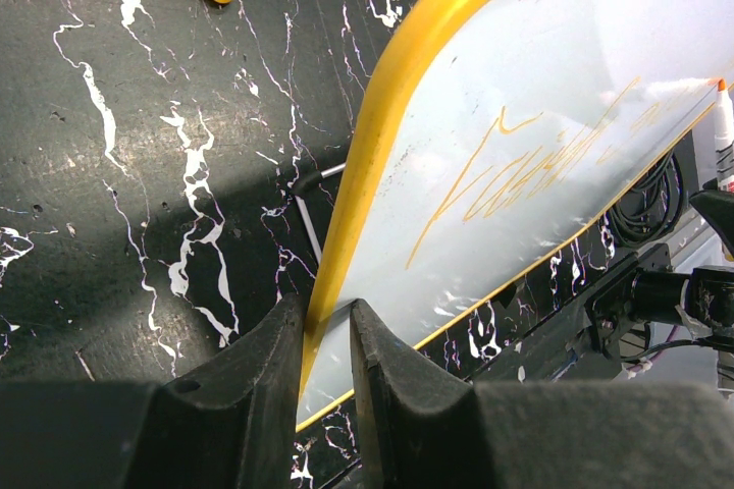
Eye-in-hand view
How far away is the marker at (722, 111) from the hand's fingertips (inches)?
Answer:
Roughly 10.8 inches.
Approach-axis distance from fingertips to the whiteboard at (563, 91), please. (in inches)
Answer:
Roughly 1.2 inches.
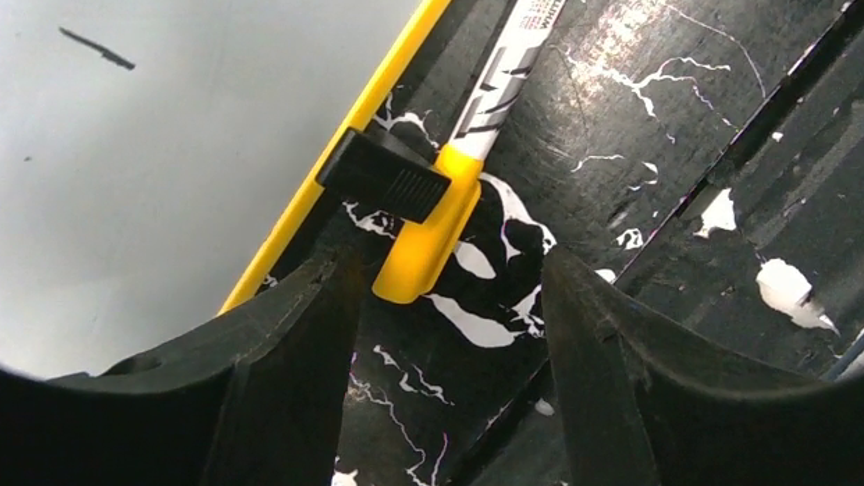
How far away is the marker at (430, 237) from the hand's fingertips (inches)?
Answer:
Roughly 0.3 inches.
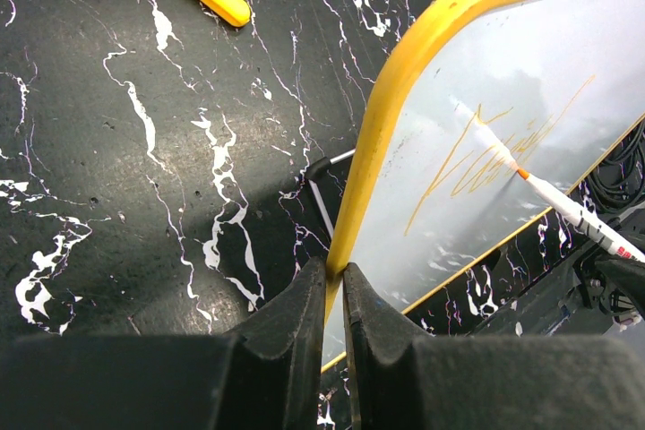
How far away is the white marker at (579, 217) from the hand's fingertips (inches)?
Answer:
Roughly 5.4 inches.
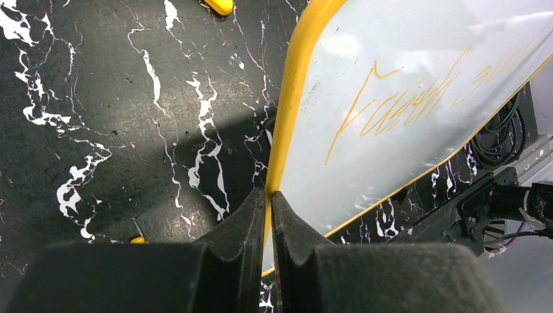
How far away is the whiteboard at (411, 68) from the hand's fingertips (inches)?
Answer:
Roughly 3.6 inches.
